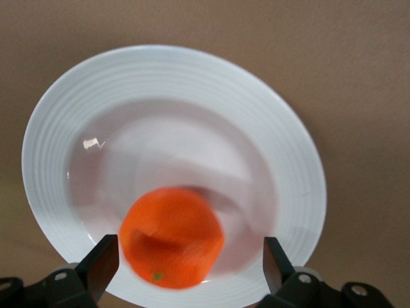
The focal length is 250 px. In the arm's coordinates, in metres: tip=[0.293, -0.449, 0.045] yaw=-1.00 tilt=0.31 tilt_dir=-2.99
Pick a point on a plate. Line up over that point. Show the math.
Plate: pixel (282, 155)
Spot straight below the gripper: (191, 250)
Gap right in the picture ≈ 0.056 m
Gap up in the picture ≈ 0.061 m
Picture right, in the arm's axes = (cos(yaw), sin(yaw)) = (cos(-1.00), sin(-1.00)) = (0.540, -0.841)
Picture up, in the arm's axes = (-sin(yaw), cos(yaw)) = (0.841, 0.540)
Move = gap right * picture right + gap up * picture up = 0.056 * (0.540, -0.841) + 0.061 * (0.841, 0.540) = (0.082, -0.014) m
New position = tip + move = (0.293, -0.449) + (0.082, -0.014) = (0.375, -0.463) m
Distance to move = sqrt(0.082^2 + (-0.014)^2) = 0.083 m
Lined up before the move (within 0.02 m)? 0.083 >= 0.02, so no
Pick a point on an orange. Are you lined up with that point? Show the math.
Orange: pixel (172, 237)
Spot straight below the gripper: (191, 250)
Gap right in the picture ≈ -0.009 m
Gap up in the picture ≈ 0.019 m
Picture right, in the arm's axes = (cos(yaw), sin(yaw)) = (cos(-1.00), sin(-1.00)) = (0.540, -0.841)
Picture up, in the arm's axes = (-sin(yaw), cos(yaw)) = (0.841, 0.540)
Move = gap right * picture right + gap up * picture up = -0.009 * (0.540, -0.841) + 0.019 * (0.841, 0.540) = (0.011, 0.018) m
New position = tip + move = (0.293, -0.449) + (0.011, 0.018) = (0.304, -0.431) m
Distance to move = sqrt(0.011^2 + 0.018^2) = 0.021 m
Lined up (within 0.02 m)? 0.021 >= 0.02, so no
